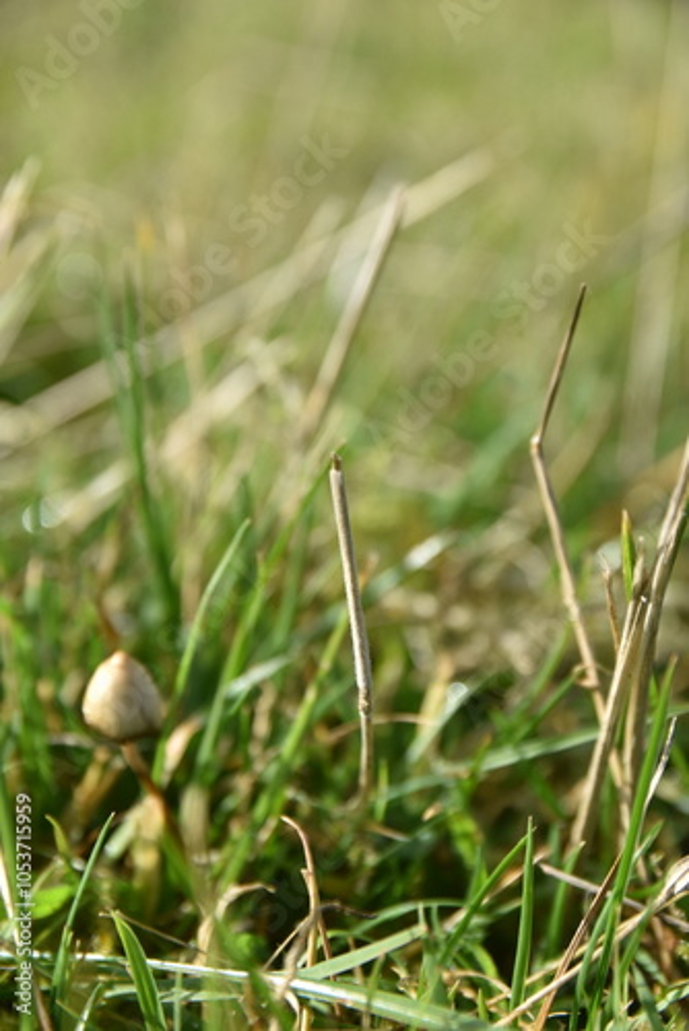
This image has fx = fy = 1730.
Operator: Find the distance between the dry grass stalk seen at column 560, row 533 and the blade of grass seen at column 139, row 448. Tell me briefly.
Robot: 72 millimetres
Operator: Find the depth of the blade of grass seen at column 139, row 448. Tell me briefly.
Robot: The camera is 279 millimetres from the blade of grass seen at column 139, row 448.
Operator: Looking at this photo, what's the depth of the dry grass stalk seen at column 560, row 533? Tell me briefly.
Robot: Roughly 248 millimetres.
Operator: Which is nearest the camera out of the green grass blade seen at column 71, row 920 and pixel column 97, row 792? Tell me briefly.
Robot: The green grass blade seen at column 71, row 920, by the look of it.
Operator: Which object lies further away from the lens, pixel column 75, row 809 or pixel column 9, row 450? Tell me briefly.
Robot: Pixel column 9, row 450 is deeper.
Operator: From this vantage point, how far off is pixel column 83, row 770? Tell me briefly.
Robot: Pixel column 83, row 770 sits about 268 millimetres away.
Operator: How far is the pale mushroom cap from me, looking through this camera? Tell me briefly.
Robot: It's 236 millimetres away.
